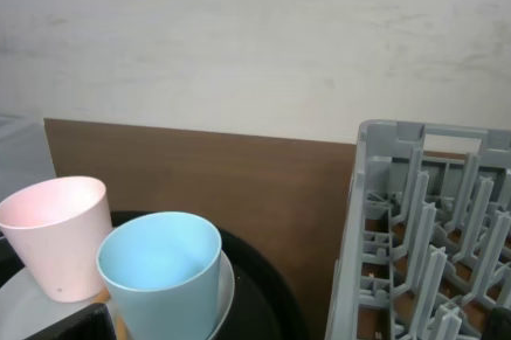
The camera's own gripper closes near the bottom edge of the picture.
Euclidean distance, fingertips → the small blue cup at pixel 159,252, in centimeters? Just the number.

21

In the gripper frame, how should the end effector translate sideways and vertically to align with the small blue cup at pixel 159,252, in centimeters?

10 left, then 9 down

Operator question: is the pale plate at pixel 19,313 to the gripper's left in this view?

yes

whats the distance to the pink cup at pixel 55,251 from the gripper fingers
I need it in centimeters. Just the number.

25

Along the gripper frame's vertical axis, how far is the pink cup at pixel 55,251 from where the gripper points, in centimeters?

9 down

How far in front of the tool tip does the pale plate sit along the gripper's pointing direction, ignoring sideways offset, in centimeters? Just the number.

15

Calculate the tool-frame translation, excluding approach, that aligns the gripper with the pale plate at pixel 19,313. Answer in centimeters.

22 left, then 14 down

